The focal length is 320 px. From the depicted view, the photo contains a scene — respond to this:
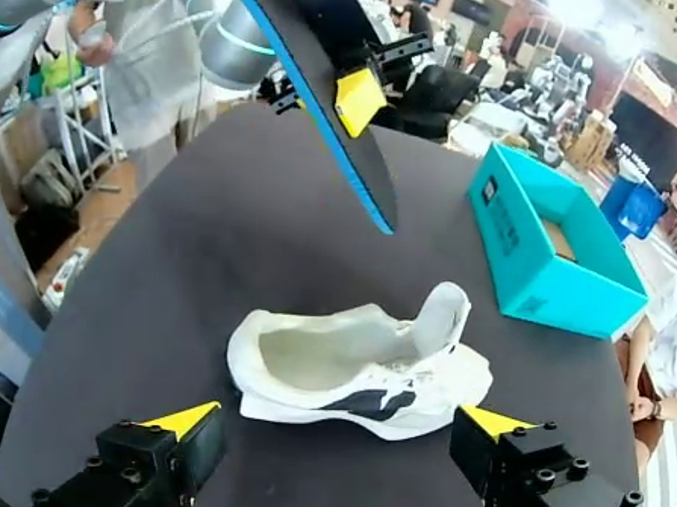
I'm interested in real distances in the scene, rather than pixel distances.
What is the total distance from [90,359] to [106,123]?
2.074m

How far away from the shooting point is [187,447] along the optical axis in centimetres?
6.9

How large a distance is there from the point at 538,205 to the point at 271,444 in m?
0.773

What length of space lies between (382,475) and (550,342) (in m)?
0.366

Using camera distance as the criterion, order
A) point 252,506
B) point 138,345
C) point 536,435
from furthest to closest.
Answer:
point 138,345
point 252,506
point 536,435

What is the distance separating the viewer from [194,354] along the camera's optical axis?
1.061 feet

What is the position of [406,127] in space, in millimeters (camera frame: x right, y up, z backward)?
(374, 710, -1662)

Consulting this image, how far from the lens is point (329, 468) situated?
26.5 cm

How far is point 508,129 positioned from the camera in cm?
182.0

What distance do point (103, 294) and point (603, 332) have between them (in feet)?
2.790

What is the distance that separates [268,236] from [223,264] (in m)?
0.085

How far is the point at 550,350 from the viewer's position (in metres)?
0.424

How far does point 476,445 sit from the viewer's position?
0.076 metres

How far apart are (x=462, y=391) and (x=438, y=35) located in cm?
554.3

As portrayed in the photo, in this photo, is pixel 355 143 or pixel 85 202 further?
pixel 85 202

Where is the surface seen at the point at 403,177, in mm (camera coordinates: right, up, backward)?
(142, 169, -680)

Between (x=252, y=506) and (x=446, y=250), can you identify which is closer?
(x=252, y=506)

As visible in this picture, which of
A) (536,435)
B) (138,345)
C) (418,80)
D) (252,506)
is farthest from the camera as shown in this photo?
(418,80)

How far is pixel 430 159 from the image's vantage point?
78.5cm

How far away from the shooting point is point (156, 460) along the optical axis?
0.055 metres

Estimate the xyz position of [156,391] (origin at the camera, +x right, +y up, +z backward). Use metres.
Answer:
(-0.199, -0.144, -0.282)

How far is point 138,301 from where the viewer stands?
0.353 m

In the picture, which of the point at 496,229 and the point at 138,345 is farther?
the point at 496,229
